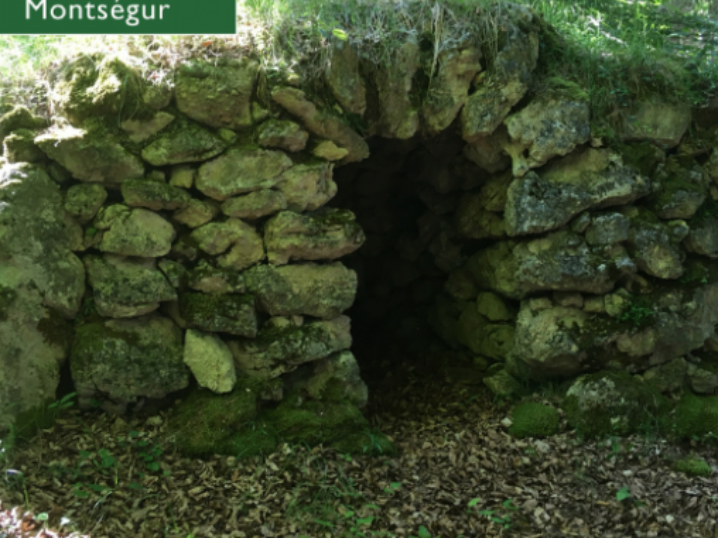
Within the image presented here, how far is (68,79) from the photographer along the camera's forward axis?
3953mm

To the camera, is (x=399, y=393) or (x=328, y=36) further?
(x=399, y=393)

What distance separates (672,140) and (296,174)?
2.76 meters

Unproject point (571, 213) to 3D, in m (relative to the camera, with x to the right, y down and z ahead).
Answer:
(1.46, -0.38, 4.60)

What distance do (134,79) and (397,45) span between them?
165 cm

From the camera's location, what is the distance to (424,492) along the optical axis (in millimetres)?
3836

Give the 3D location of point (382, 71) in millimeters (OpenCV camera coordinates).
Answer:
(154, -1293, 4397)

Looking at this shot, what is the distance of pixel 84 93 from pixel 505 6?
9.18ft

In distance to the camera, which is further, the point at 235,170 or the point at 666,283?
the point at 666,283

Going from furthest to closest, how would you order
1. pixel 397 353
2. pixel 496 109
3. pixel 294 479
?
pixel 397 353 > pixel 496 109 > pixel 294 479

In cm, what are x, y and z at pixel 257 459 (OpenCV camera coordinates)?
(-56, 106, 377)

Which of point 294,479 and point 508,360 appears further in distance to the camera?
point 508,360

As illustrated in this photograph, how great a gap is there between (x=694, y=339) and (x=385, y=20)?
305 cm

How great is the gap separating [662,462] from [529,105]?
2471 millimetres

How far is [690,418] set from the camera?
4.49 metres

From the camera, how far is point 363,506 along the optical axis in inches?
142

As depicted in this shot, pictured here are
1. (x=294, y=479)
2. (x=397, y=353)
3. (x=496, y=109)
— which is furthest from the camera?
(x=397, y=353)

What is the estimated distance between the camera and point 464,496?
386 cm

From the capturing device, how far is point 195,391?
12.9 ft

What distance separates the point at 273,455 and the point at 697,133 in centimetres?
380

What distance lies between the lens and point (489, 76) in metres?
4.54

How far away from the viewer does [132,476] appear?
11.5ft

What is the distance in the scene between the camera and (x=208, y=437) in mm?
3784
